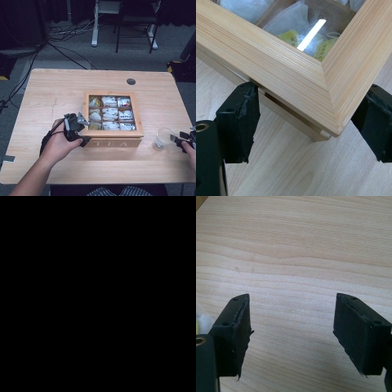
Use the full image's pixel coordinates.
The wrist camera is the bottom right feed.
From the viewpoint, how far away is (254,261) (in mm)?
169

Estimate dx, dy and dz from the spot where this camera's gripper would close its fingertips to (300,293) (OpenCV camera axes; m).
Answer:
(0.007, -0.007, 0.036)

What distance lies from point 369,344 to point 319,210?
17.2 cm

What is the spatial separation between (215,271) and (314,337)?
111 millimetres

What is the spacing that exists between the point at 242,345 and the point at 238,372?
0.013 m

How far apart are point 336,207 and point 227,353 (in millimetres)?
193

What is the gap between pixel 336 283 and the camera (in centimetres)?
15.2

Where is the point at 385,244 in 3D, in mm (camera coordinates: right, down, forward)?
(83, -45, 170)

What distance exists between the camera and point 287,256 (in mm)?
169

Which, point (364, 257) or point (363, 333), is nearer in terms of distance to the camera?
point (363, 333)

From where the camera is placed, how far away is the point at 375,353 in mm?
73

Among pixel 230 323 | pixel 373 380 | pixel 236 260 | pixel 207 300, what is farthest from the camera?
pixel 236 260

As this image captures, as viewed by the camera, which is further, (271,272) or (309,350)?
(271,272)

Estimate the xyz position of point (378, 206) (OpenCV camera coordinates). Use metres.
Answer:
(0.090, -0.094, 0.198)

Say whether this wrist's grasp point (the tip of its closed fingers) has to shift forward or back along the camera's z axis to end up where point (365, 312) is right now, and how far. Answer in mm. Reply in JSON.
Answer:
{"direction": "back", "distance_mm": 33}

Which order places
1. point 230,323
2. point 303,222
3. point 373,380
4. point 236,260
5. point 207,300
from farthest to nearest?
point 303,222, point 236,260, point 207,300, point 373,380, point 230,323

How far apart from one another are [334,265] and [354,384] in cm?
9.5

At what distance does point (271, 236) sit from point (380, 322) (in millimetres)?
145

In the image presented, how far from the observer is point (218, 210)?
214 mm

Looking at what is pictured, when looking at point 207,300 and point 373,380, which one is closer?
point 373,380

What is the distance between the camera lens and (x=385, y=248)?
16.8 cm

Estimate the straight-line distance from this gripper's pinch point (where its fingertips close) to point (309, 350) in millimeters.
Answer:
38

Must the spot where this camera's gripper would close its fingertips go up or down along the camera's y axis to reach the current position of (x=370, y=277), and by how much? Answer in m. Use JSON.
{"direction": "up", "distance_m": 0.020}

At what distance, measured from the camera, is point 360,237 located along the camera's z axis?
0.177m

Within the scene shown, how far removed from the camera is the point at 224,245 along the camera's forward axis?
18.2 centimetres

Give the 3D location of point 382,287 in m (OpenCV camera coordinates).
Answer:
(0.070, -0.006, 0.148)

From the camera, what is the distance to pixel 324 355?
123 millimetres
